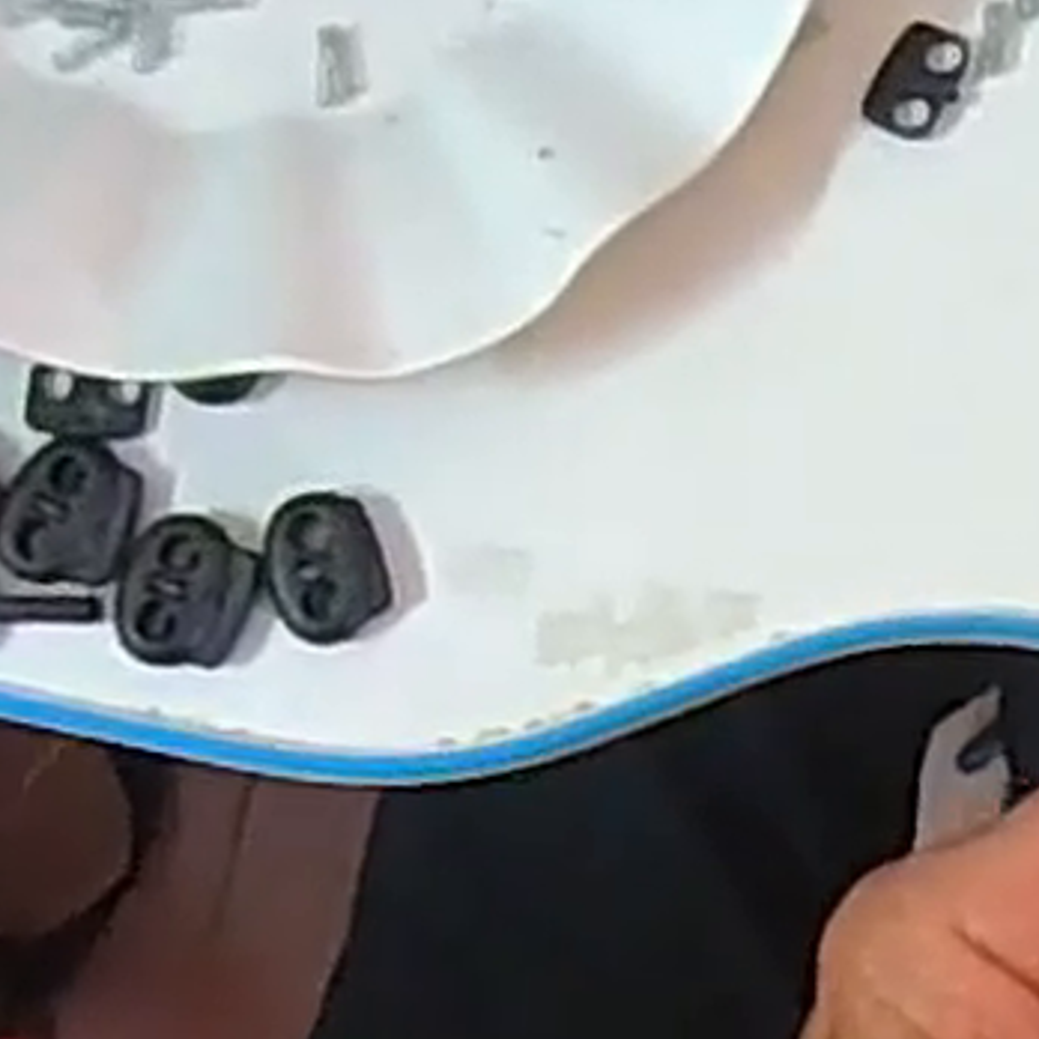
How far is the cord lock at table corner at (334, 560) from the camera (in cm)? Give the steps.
Edges: (326, 492), (326, 647)
Physical size ≈ 2.2 cm
Size in the image = 647 - 492 = 155 px
Focal length ≈ 2170 px
Depth = focal length × physical size / size in the image = 2170 × 2.2 / 155 = 30.8 cm
